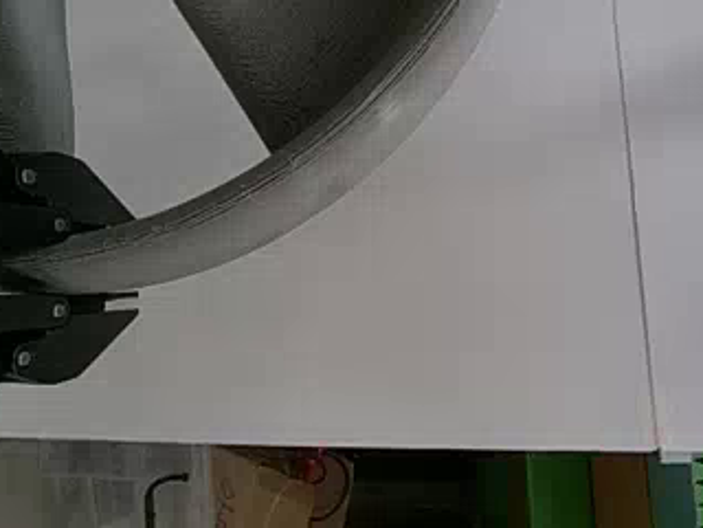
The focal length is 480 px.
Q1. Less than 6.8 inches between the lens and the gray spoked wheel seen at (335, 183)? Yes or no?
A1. yes

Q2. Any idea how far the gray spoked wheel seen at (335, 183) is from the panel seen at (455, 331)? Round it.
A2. 11 inches

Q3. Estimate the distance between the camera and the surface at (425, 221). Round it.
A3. 15 inches

